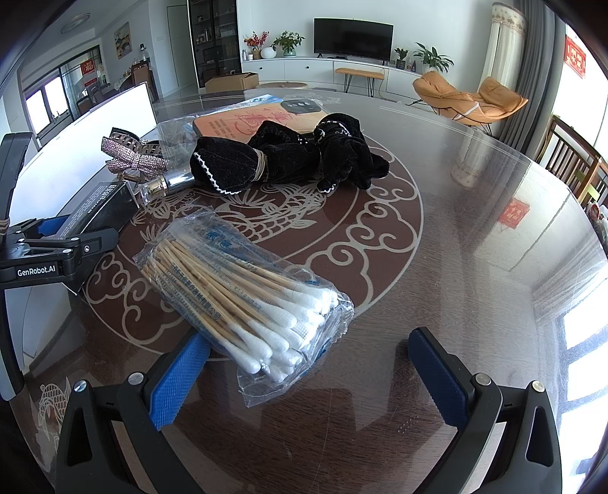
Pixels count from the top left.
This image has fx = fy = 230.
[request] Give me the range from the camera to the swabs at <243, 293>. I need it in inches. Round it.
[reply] 4 in.
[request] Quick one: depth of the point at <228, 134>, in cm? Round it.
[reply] 19 cm.
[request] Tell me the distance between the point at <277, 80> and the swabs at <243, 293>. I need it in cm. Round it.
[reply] 314 cm.
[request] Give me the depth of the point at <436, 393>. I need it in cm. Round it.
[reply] 8 cm.
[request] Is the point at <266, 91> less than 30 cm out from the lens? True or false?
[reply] False.
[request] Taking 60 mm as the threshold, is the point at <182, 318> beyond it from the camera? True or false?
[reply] True.
